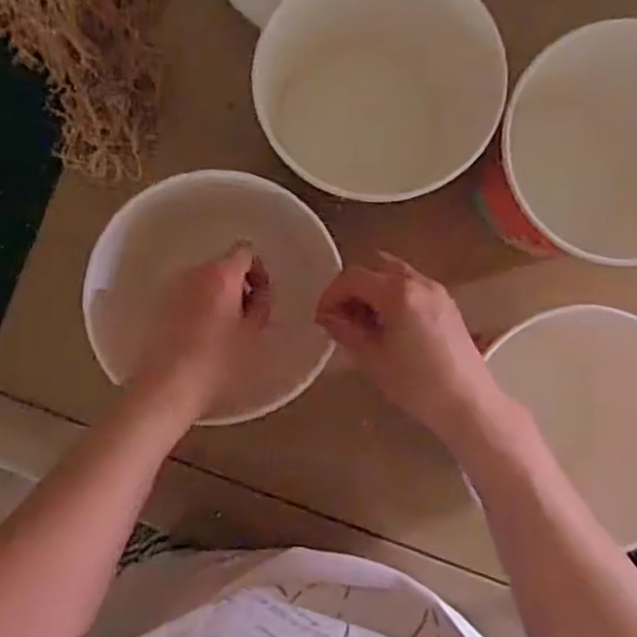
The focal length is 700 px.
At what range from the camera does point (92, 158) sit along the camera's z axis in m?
0.547

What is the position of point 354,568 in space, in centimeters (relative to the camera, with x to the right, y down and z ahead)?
(2.1, 15.4, 44.0)

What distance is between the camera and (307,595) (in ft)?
1.330

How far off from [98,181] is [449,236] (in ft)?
0.935

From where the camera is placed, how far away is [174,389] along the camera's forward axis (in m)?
0.417

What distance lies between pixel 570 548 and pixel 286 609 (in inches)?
5.83

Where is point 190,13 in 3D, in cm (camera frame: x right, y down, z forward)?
(-10.9, -25.7, 57.6)

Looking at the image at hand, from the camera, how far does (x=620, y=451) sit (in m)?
0.661

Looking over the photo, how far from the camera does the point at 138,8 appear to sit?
1.823 ft

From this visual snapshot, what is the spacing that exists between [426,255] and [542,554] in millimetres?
262

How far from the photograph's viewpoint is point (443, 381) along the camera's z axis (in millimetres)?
382

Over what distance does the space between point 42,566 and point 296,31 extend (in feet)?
1.166

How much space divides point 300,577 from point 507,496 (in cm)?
12.9

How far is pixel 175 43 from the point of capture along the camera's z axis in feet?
1.896

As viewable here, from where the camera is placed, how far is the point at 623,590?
1.198 ft

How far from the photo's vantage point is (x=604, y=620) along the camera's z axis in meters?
0.360

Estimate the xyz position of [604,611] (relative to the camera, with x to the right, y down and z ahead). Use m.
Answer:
(0.141, 0.145, 0.360)

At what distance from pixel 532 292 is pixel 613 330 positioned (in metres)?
0.141
